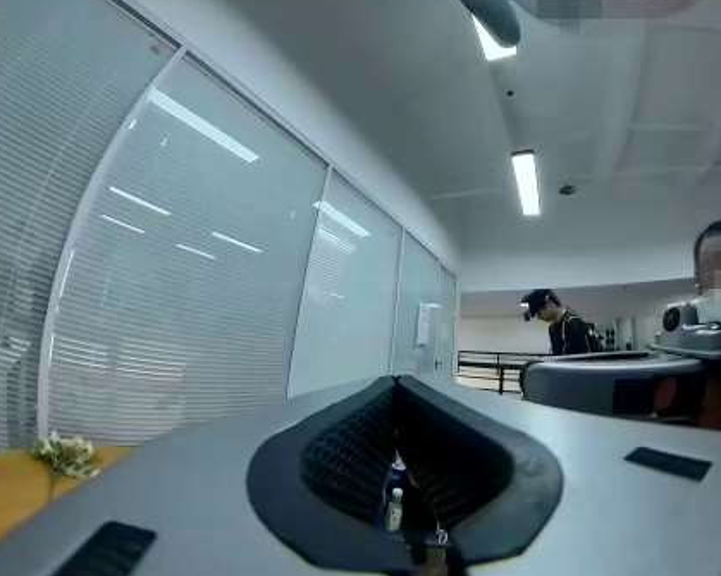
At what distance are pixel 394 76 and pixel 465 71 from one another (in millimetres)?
687

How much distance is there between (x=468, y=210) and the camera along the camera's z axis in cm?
424.1

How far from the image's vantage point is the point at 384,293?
2.256 m

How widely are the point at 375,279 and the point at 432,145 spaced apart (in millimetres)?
1969

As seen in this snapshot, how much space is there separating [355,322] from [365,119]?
173.0 cm

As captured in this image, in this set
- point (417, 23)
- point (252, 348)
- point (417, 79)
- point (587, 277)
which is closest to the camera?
point (252, 348)

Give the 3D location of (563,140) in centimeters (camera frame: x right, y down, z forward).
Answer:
(247.1, -177.4, 228.7)

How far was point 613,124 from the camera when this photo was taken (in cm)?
181.0

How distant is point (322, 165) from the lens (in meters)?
1.616

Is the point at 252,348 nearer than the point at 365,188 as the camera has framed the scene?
Yes

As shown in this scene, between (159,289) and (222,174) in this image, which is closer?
(159,289)

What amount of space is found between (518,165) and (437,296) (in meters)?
1.902

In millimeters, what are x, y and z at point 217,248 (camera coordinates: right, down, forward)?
(-655, -167, 1119)

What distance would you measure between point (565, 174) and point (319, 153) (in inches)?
138.39

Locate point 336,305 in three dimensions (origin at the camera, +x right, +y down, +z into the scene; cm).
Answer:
(-16.3, 11.7, 176.5)

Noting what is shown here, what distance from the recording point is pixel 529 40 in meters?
1.356

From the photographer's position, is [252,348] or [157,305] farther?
[252,348]

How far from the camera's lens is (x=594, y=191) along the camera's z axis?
10.049 feet

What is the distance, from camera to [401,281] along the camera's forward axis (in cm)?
250.2

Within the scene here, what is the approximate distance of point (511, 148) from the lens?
2.634 meters

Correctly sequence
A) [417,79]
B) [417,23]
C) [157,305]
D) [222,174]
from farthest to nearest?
[417,79], [417,23], [222,174], [157,305]

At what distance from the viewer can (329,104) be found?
162.2cm

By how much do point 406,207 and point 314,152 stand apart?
4.402 ft
